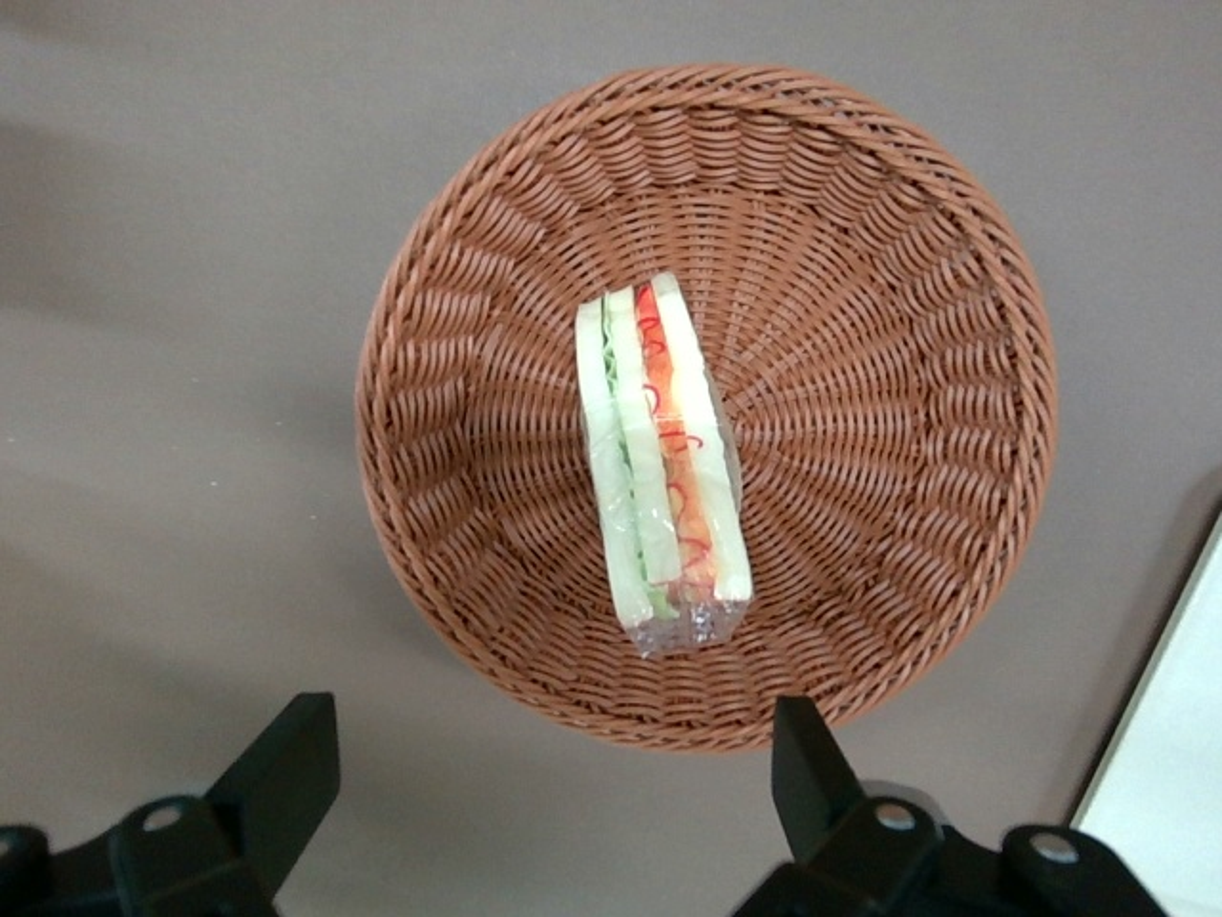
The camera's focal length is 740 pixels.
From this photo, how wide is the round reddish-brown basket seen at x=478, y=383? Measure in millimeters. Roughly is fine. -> 290 mm
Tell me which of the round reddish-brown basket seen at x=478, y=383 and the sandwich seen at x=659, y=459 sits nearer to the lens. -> the sandwich
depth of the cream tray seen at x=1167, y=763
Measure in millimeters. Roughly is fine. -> 394 mm
